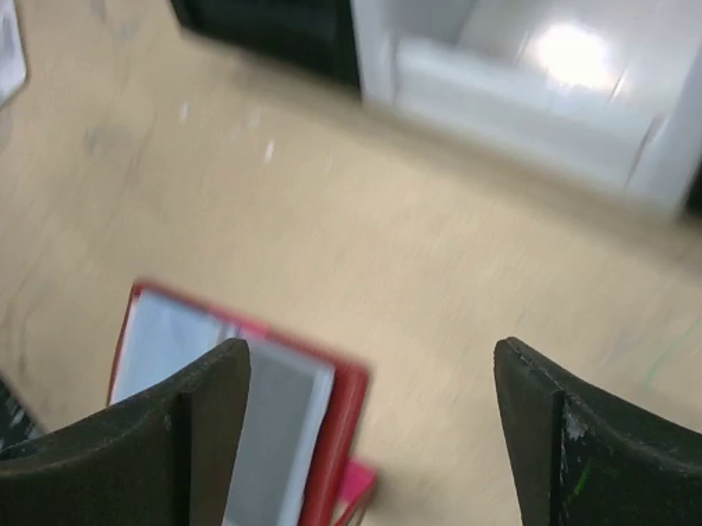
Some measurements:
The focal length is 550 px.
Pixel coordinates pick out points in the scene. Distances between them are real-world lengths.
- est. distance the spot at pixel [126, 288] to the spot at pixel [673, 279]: 29 centimeters
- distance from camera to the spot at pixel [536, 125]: 18 centimeters
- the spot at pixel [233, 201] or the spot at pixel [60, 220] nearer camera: the spot at pixel [233, 201]
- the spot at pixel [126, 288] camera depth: 33 centimeters
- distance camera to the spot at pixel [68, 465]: 6 centimeters
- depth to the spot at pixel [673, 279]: 18 centimeters
